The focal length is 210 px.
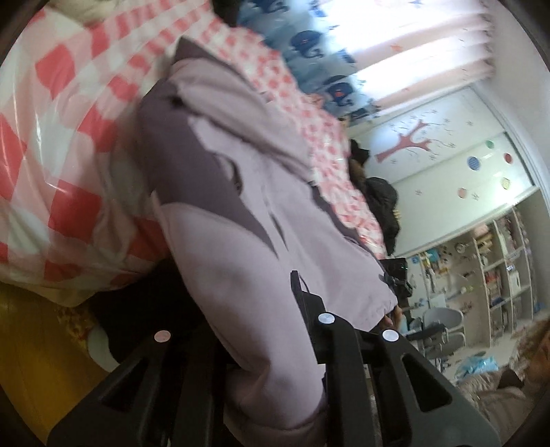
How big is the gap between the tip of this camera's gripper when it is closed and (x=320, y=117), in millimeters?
1497

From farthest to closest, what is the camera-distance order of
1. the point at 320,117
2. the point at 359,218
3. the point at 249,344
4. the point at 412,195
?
the point at 412,195, the point at 320,117, the point at 359,218, the point at 249,344

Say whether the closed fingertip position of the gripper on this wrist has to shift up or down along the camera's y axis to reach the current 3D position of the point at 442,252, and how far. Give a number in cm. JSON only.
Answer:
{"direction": "down", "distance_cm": 28.2}

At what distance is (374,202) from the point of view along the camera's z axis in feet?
4.623

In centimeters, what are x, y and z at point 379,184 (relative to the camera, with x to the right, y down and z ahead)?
(85.3, -32.3, 152.8)

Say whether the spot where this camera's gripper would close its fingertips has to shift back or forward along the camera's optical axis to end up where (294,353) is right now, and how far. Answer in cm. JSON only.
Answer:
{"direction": "back", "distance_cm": 6.9}

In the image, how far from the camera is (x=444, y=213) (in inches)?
56.51

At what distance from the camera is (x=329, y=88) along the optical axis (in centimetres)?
137.9

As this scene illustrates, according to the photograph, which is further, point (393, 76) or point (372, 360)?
point (393, 76)

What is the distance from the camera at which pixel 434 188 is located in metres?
1.516

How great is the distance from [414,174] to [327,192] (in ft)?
4.420

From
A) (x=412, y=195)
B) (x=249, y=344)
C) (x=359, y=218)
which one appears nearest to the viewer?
(x=249, y=344)

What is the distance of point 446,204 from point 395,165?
0.632 meters

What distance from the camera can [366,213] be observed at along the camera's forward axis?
124.3 centimetres

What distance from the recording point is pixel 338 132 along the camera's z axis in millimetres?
1438

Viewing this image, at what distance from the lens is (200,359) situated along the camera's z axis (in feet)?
0.205

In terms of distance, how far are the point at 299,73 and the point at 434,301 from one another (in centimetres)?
239.6

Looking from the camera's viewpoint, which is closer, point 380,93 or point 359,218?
point 359,218

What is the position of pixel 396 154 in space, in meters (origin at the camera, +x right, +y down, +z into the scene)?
(1.228, -0.703, 1.765)

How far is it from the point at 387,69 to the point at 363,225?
49.68 inches

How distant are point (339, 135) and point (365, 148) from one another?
0.759m

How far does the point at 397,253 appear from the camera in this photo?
1.694 metres

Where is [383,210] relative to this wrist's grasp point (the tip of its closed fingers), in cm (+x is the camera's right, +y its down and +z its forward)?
(83.6, -14.4, 131.8)

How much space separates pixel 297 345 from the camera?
0.064m

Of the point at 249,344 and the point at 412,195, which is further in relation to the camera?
the point at 412,195

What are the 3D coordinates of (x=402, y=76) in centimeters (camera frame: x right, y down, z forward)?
(105.3, -121.4, 116.9)

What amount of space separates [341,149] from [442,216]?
111.6 cm
